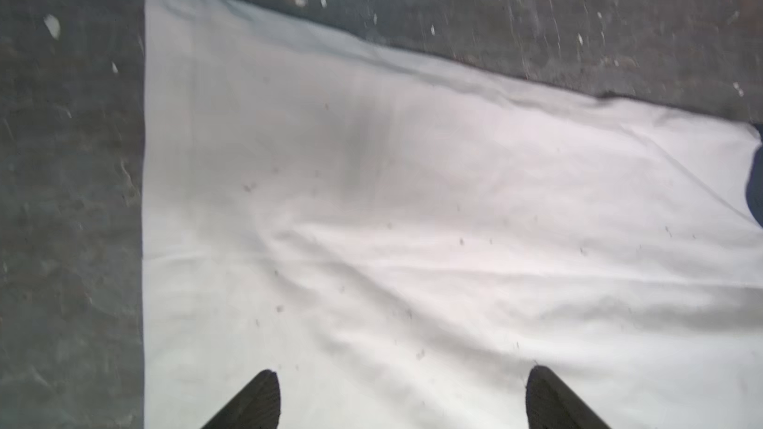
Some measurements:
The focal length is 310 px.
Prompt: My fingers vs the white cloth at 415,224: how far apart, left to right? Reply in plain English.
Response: Should be 0.010 metres right.

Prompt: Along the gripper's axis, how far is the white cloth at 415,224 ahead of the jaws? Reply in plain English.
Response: Approximately 0.120 metres.

